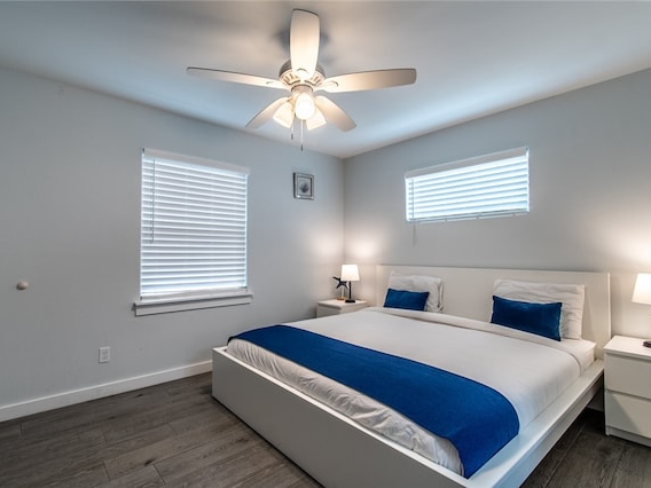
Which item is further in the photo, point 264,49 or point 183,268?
point 183,268

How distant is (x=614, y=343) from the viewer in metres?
2.41

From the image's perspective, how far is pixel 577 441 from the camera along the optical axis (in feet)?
7.35

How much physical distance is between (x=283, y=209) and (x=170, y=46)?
2.14 metres

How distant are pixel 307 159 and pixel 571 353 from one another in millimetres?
3314

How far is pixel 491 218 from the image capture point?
3282 mm

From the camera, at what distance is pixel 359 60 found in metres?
2.27

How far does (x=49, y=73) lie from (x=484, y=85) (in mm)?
3388

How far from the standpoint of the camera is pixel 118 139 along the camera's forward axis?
9.10 ft

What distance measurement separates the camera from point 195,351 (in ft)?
10.5

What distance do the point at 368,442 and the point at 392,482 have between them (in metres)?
0.17

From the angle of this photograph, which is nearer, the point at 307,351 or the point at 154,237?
the point at 307,351

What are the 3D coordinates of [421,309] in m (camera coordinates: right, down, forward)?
(0.96, 0.67, 3.33)

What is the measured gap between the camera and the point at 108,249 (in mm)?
2705

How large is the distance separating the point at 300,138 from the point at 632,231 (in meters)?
3.07

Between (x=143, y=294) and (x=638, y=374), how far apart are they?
3.76 metres

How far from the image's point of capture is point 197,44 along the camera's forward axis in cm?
205

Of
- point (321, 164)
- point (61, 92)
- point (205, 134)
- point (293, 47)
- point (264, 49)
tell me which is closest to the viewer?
point (293, 47)

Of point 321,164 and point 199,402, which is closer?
point 199,402

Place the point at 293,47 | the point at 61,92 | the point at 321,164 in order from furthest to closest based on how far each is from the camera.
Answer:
the point at 321,164 → the point at 61,92 → the point at 293,47

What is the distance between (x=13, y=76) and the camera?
2297 millimetres

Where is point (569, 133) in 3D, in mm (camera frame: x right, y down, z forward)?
(2036, -928, 2834)

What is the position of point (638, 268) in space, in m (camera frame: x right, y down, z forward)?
(2.31, 0.18, 2.52)
